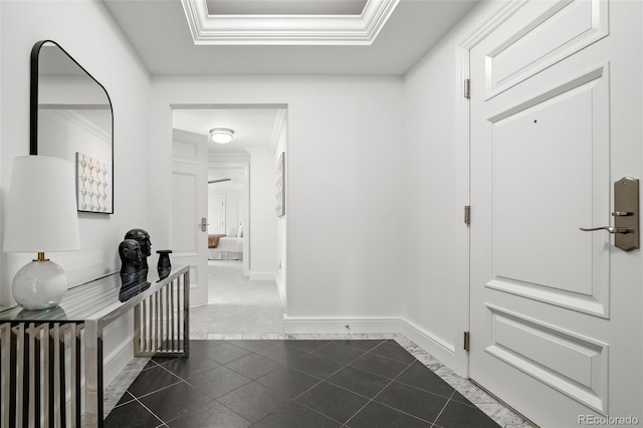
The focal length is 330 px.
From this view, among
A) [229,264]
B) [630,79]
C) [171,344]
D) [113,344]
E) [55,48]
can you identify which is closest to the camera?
[630,79]

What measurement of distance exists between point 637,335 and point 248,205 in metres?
5.52

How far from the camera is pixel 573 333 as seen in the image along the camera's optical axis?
4.67ft

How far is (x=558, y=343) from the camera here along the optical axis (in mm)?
1499

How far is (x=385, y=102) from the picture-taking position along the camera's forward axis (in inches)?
119

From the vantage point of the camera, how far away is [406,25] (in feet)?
7.51

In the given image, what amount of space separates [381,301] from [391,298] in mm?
96

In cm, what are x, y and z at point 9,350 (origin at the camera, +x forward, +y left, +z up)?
(106, 101, -44)

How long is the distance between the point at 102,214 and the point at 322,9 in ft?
6.79

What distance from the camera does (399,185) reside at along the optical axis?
9.89ft

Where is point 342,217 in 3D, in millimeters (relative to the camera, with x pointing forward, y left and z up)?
(2988, -187, -32)

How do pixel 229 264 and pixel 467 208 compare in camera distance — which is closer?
pixel 467 208

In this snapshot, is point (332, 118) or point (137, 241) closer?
point (137, 241)

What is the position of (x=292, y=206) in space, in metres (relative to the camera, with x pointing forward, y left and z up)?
(2.97, 0.26, 0.07)

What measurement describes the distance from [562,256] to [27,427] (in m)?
2.25

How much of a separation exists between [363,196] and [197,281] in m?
2.26

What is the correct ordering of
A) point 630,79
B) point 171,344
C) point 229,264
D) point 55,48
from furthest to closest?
point 229,264 → point 171,344 → point 55,48 → point 630,79

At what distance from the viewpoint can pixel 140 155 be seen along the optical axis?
103 inches

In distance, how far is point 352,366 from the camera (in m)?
2.28

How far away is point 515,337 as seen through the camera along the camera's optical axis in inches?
68.1

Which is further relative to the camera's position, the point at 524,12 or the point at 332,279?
the point at 332,279

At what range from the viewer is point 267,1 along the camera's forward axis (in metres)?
2.35

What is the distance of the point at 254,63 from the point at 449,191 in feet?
6.18
